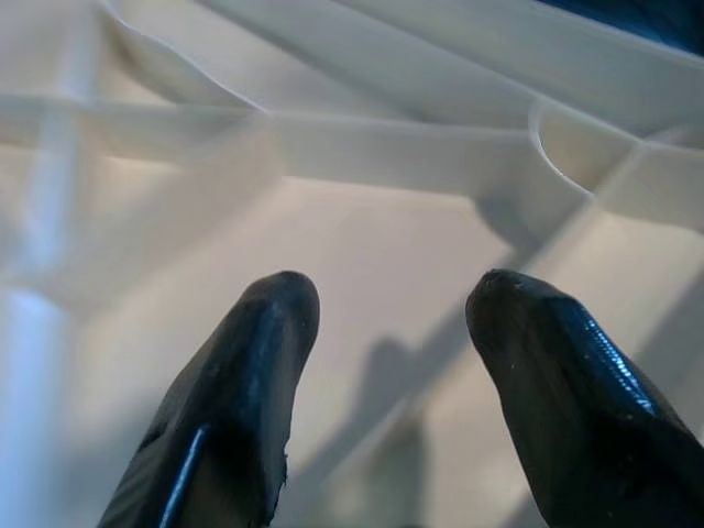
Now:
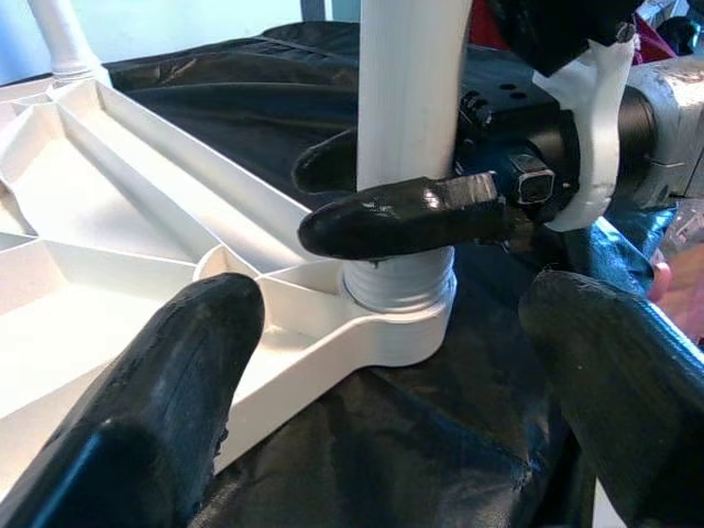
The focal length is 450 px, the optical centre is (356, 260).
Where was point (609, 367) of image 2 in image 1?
on the gripper
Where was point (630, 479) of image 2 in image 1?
on the gripper
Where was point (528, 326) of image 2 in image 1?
on the gripper
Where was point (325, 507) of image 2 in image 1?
out of view
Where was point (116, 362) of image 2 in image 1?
on the gripper
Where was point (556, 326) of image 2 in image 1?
on the gripper
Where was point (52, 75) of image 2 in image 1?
out of view
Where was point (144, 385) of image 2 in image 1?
on the gripper
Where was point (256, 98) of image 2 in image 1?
out of view
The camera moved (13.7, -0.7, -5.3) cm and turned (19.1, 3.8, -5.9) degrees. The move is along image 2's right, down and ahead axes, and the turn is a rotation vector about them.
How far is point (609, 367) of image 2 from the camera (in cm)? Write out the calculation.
Same point in image 1: it moves with the camera, so can't triangulate
Estimated depth ≈ 7.3 cm
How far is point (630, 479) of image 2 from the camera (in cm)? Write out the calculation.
Same point in image 1: it moves with the camera, so can't triangulate
Estimated depth ≈ 6.8 cm
